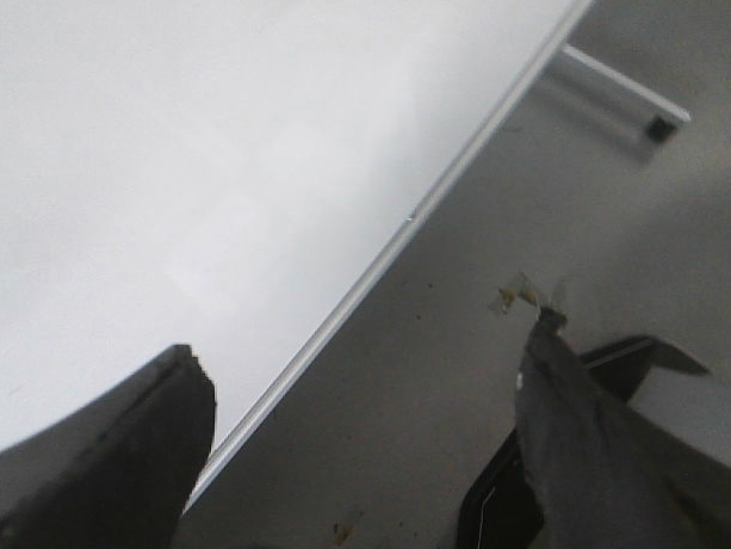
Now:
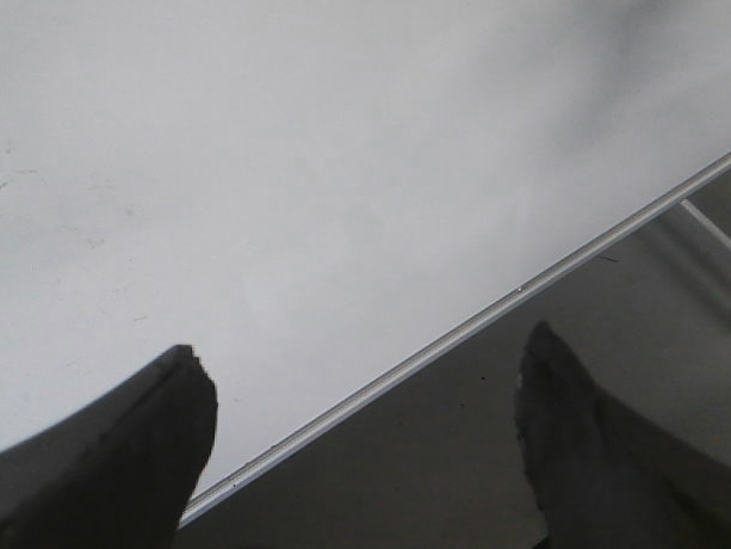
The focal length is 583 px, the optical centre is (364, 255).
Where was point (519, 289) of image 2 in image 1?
[408, 215]
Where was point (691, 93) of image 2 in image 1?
out of view
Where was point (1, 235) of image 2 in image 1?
out of view
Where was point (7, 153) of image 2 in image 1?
out of view
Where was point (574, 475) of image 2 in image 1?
on the gripper
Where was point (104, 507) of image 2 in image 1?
on the gripper
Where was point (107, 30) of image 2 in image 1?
out of view
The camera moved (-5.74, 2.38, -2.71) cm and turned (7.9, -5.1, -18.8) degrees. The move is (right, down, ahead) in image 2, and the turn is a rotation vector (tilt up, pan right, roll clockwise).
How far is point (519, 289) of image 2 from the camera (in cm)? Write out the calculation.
Match in image 1: (408, 215)
Lens distortion: small
With the camera's turn undone = (408, 215) rotated by (-7.9, 5.1, 18.8) degrees = (458, 319)
Shift in x = 458 − 519 = -61 px
Pixels from centre = 458 − 364 = 94 px
Depth = (focal length × move right − pixels from centre × move ahead) / shift = (583 × (-5.74) − 94 × (-2.71)) / (-61) = (-3346.42 − (-254.74)) / (-61) = -3091.68 / (-61) = 50.7 cm
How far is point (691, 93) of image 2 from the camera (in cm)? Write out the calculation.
Match in image 1: out of view, so can't triangulate
Depth ≈ 49.3 cm
